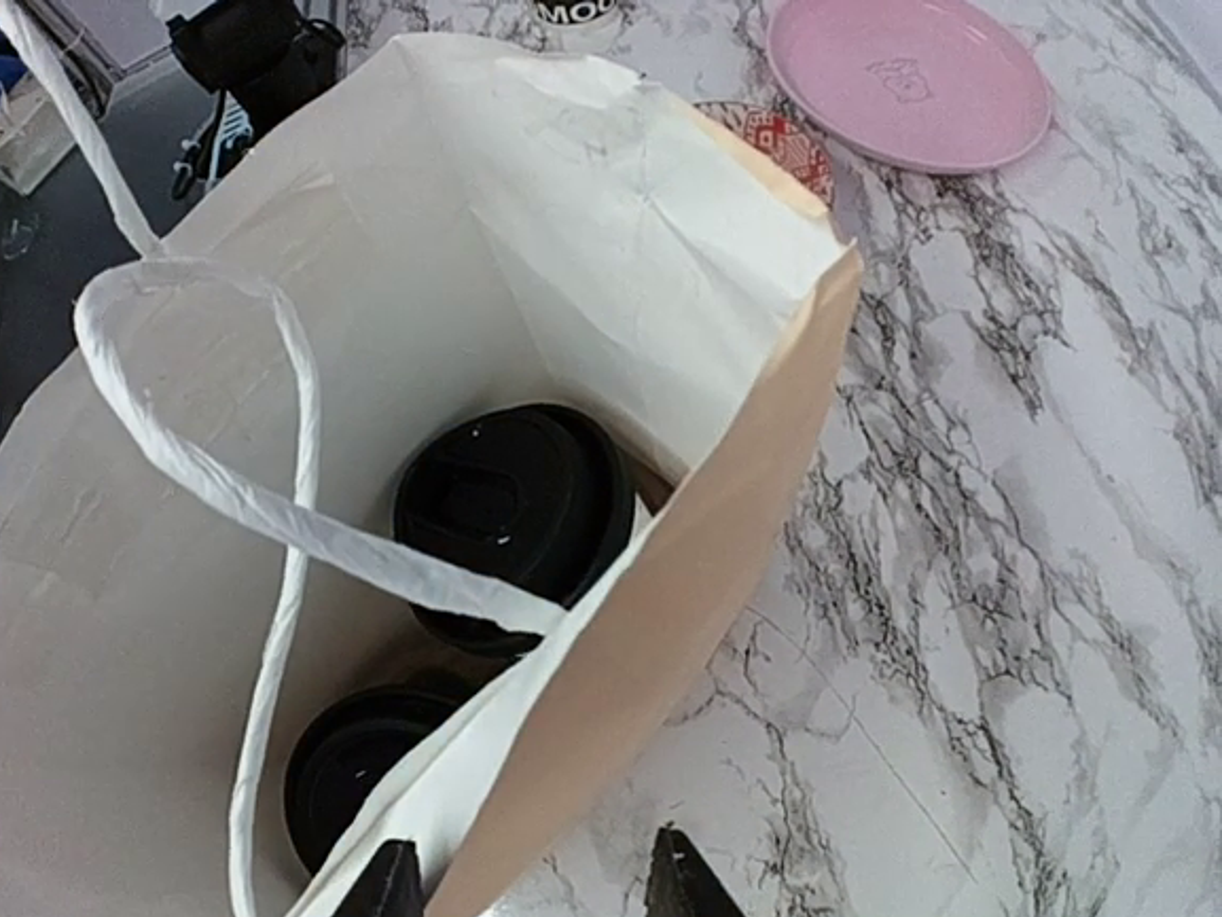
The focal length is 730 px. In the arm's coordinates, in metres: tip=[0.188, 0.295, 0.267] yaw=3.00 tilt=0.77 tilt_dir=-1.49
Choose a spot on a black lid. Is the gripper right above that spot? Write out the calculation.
Black lid: at (517, 496)
Going straight down, the gripper lands at: (642, 763)
Offset right in the picture ≈ -0.026 m
Offset up in the picture ≈ 0.090 m
Picture right, in the arm's axes = (cos(yaw), sin(yaw)) = (cos(3.00), sin(3.00)) = (-0.990, 0.141)
Picture up, in the arm's axes = (-sin(yaw), cos(yaw)) = (-0.141, -0.990)
Move = offset right × picture right + offset up × picture up = -0.026 × (-0.990, 0.141) + 0.090 × (-0.141, -0.990) = (0.013, -0.093) m
New position = tip + move = (0.188, 0.295) + (0.013, -0.093) = (0.201, 0.202) m
Length of the move = √(0.013² + (-0.093)²) = 0.094 m
Lined up (within 0.02 m)? 0.094 ≥ 0.02, so no
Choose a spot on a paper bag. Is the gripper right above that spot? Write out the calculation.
Paper bag: at (555, 191)
Going straight down, the gripper lands at: (642, 763)
Offset right in the picture ≈ 0.001 m
Offset up in the picture ≈ 0.143 m
Picture right, in the arm's axes = (cos(yaw), sin(yaw)) = (cos(3.00), sin(3.00)) = (-0.990, 0.141)
Picture up, in the arm's axes = (-sin(yaw), cos(yaw)) = (-0.141, -0.990)
Move = offset right × picture right + offset up × picture up = 0.001 × (-0.990, 0.141) + 0.143 × (-0.141, -0.990) = (-0.021, -0.141) m
New position = tip + move = (0.188, 0.295) + (-0.021, -0.141) = (0.167, 0.154) m
Length of the move = √((-0.021)² + (-0.141)²) = 0.143 m
Lined up (within 0.02 m)? 0.143 ≥ 0.02, so no
